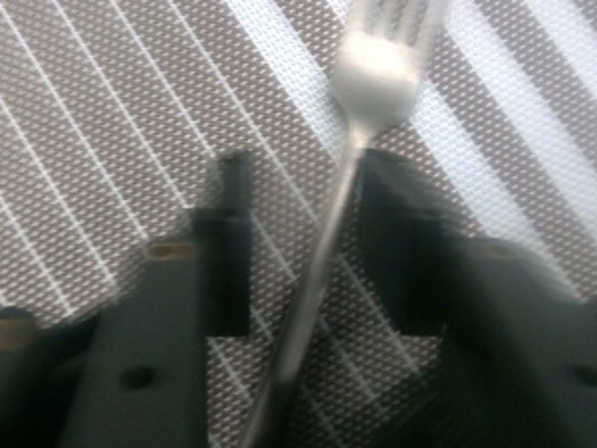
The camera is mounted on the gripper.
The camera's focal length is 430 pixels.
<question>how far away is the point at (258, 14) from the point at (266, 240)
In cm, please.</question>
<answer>6.1 centimeters</answer>
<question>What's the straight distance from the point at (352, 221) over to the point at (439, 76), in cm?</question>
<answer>4.6 centimeters</answer>
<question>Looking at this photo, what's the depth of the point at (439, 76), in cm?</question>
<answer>11.6 centimeters</answer>
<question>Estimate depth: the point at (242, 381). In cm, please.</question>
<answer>10.4 centimeters</answer>
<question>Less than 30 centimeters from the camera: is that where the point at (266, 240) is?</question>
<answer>yes</answer>
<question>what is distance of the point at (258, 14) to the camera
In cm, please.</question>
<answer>11.6 centimeters</answer>
